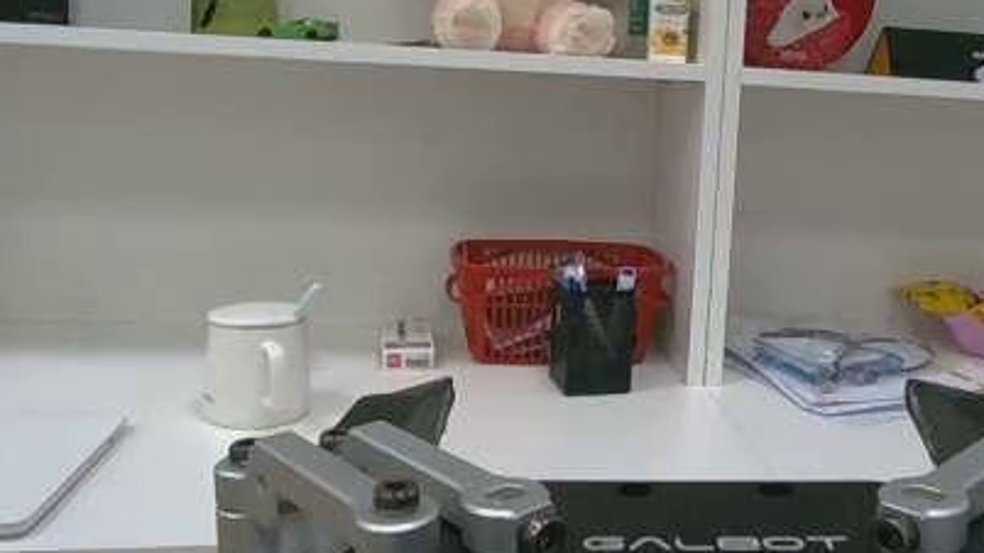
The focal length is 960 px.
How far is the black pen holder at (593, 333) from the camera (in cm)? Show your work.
Real span ≈ 11.5 cm
Edge pixels: (589, 394), (597, 284)
Apparent span = √((597 - 589)² + (394 - 284)²) = 110 px
Depth = focal length · real span / apparent span = 960 · 11.5 / 110 = 100.4 cm
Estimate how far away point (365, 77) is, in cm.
102.1
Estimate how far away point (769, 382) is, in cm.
105.8
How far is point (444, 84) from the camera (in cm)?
119.2
